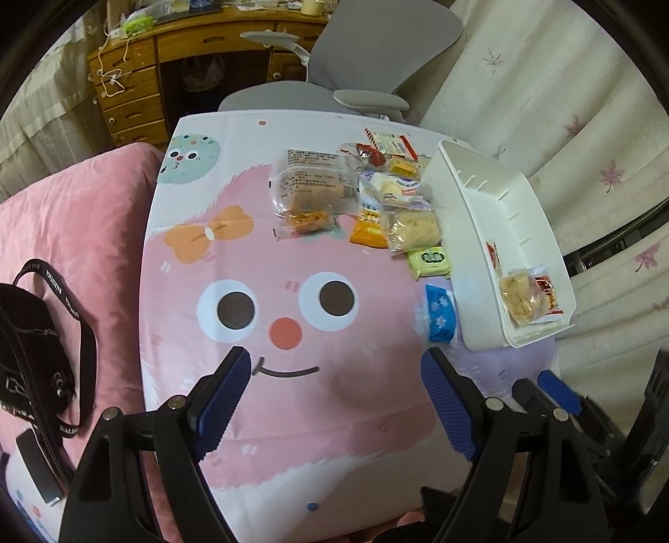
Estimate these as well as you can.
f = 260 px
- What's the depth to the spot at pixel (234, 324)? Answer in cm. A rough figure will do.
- ~26 cm
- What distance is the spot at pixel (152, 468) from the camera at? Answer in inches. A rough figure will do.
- ~11 in
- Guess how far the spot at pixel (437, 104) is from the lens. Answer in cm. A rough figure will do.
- ~53 cm
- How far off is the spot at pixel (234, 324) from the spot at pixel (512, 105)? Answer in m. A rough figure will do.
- ~0.72 m
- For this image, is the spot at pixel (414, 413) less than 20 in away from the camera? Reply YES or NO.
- YES
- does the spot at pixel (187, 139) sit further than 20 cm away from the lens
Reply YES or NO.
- YES
